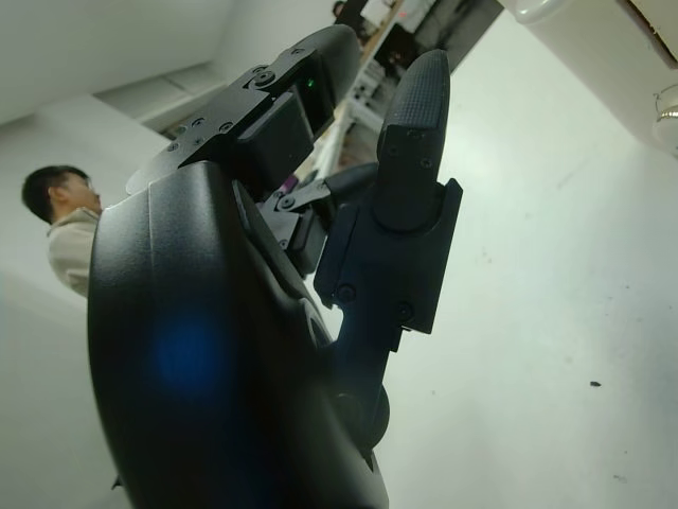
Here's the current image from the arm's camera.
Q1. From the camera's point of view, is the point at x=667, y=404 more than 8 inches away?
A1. no

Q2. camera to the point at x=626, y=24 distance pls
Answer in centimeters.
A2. 11.0 centimeters

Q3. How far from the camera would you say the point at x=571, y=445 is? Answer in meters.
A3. 0.151 meters

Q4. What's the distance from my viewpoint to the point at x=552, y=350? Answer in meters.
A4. 0.182 meters

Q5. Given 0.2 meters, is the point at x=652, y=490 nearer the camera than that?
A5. yes

